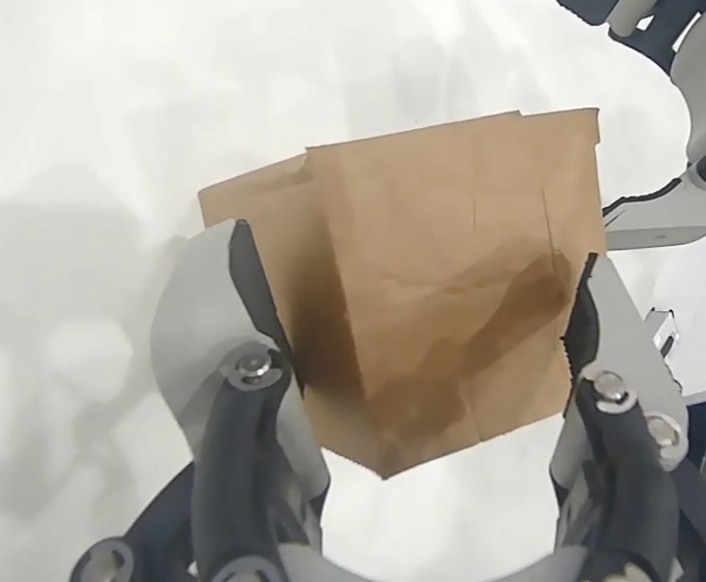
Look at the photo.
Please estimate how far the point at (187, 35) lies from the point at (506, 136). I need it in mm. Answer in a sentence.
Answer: I get 118 mm.
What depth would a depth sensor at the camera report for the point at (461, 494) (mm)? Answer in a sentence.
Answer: The point at (461, 494) sits about 249 mm away.
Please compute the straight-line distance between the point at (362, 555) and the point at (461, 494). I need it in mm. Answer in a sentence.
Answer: They're about 60 mm apart.
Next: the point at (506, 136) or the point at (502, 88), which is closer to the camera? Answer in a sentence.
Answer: The point at (506, 136) sits closer.
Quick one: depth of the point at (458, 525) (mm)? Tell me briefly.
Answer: Around 248 mm.
